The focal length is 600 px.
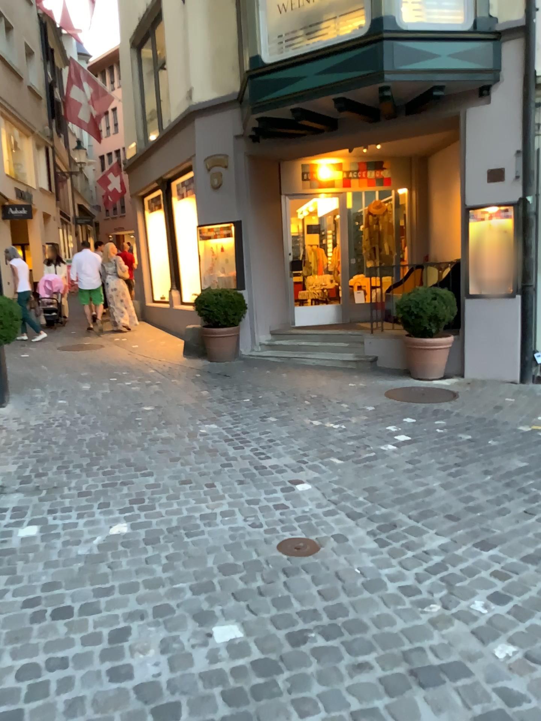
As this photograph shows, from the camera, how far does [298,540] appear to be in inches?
115

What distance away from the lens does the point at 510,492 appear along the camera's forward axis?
3.43 m

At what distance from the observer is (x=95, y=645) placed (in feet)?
6.97

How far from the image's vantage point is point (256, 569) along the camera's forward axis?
2658mm

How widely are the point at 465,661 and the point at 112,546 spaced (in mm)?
1665

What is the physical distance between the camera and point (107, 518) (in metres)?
3.20

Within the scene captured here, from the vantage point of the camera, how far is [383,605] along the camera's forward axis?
2336 mm

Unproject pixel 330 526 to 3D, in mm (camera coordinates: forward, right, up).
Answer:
(3082, 312, -900)

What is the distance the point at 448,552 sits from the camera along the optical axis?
2762 millimetres

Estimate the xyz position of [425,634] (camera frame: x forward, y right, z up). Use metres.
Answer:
(2.15, 0.56, -1.01)

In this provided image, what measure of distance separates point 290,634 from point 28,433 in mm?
3381

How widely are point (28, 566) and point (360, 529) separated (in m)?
1.59

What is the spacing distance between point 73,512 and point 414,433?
8.49 ft

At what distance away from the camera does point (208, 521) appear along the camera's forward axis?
10.4 feet

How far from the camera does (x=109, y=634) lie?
2.19 m

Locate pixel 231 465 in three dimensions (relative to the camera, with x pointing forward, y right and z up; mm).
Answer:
(4051, -260, -762)
